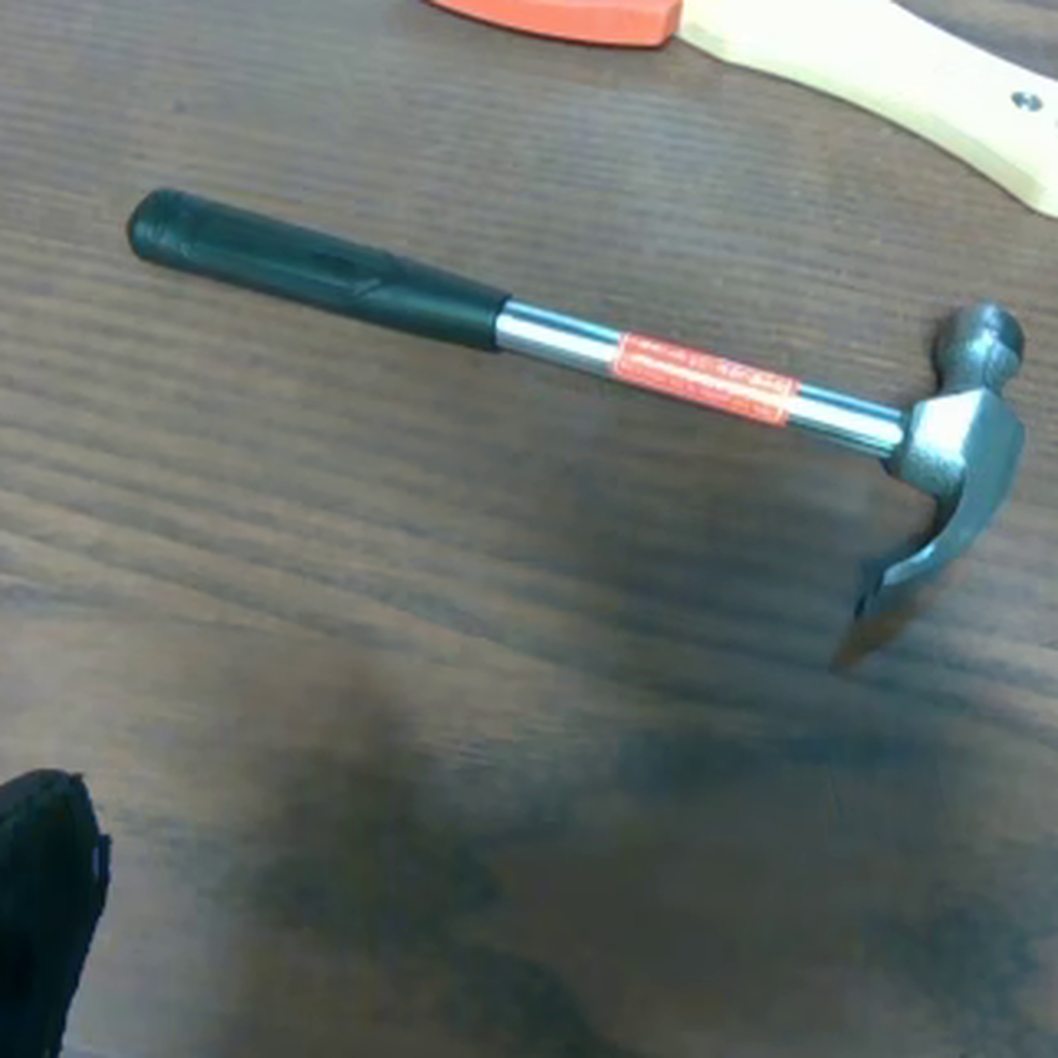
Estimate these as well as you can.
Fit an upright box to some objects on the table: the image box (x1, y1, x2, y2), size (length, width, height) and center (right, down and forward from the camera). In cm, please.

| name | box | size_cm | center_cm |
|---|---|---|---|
| claw hammer | [128, 191, 1025, 621] | [18.0, 6.0, 1.5] | [0.3, -2.7, 20.5] |

